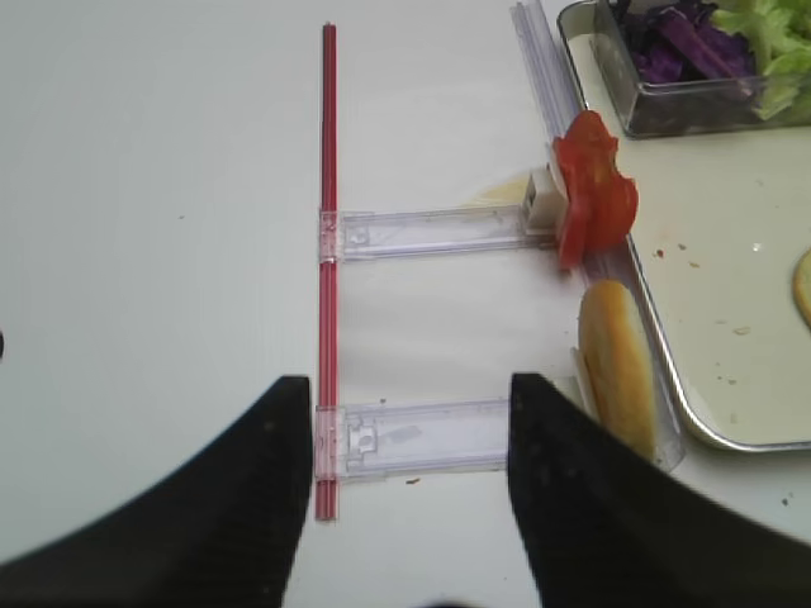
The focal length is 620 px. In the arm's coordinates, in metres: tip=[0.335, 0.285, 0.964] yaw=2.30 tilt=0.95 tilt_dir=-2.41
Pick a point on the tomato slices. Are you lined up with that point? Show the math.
Tomato slices: at (594, 202)
Spot straight below the gripper: (408, 574)
Error right in the picture ≈ 0.110 m
Error up in the picture ≈ 0.189 m
Picture right, in the arm's axes = (cos(yaw), sin(yaw)) = (cos(2.30), sin(2.30)) = (-0.666, 0.746)
Picture up, in the arm's axes = (-sin(yaw), cos(yaw)) = (-0.746, -0.666)
Move = error right × picture right + error up × picture up = 0.110 × (-0.666, 0.746) + 0.189 × (-0.746, -0.666) = (-0.214, -0.044) m
Goal = tip + move = (0.335, 0.285) + (-0.214, -0.044) = (0.121, 0.241) m
Length of the move = √((-0.214)² + (-0.044)²) = 0.218 m
Lined up (within 0.02 m)? 0.218 ≥ 0.02, so no
